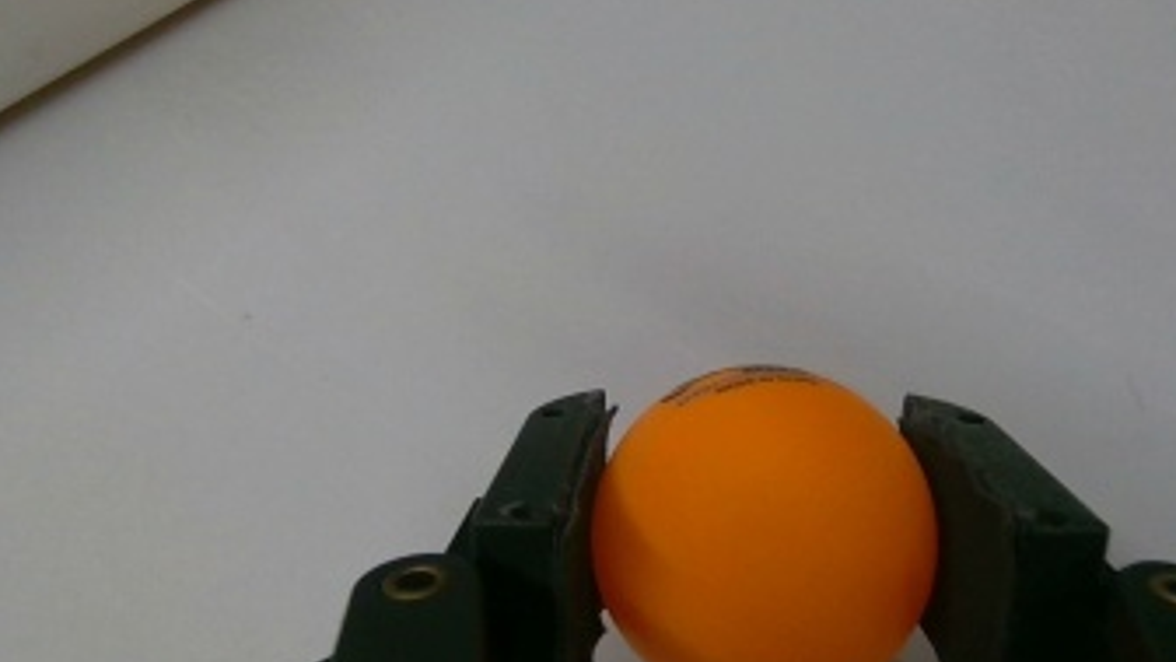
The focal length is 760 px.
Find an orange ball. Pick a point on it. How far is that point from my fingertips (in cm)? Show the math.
Where the fingertips would meet: at (737, 439), depth ≈ 11.2 cm
Orange ball: at (764, 520), depth ≈ 6.8 cm
Forward = object depth - fingertip depth = 6.8 - 11.2 = -4.4 cm
Right of the fingertips ≈ -0.1 cm
Down from the fingertips ≈ 0.5 cm
Straight-line distance = √(forward² + right² + down²) = √((-4.4)² + (-0.1)² + 0.5²) = 4.4 cm
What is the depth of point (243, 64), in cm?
23.3
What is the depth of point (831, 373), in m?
0.148
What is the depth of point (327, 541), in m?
0.141
